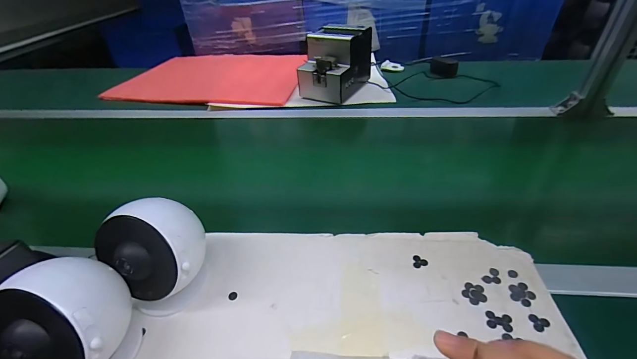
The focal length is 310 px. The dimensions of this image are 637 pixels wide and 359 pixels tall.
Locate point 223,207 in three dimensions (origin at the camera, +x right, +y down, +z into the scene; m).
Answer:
(-0.397, 0.117, 1.295)

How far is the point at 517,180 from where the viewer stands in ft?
3.575

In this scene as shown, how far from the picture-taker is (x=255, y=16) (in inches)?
41.35

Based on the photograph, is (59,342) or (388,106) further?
(388,106)

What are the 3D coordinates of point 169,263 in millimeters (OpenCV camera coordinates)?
(-149, 83, 310)

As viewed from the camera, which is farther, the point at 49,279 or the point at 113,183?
the point at 113,183

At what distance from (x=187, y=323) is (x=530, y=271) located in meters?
0.406

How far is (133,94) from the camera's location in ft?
2.952

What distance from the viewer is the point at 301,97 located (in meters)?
0.830

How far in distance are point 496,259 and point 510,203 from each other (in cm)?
87.3

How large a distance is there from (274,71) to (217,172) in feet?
1.662

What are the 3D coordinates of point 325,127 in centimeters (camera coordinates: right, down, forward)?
(2.9, -21.0, 125.9)

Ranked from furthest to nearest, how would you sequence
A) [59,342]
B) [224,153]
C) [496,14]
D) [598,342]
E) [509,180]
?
[224,153] > [509,180] > [496,14] > [598,342] > [59,342]

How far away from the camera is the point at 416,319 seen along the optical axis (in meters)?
0.342

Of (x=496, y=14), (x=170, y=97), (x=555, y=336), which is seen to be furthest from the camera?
(x=496, y=14)

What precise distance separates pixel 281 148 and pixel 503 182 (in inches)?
33.72

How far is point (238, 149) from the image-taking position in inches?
49.74

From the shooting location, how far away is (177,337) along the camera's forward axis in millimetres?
331

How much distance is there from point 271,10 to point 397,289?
99.4 cm

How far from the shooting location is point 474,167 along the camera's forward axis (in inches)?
46.85

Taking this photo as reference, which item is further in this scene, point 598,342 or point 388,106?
point 388,106

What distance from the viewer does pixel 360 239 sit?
421 millimetres

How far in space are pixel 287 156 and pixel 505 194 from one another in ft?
2.771
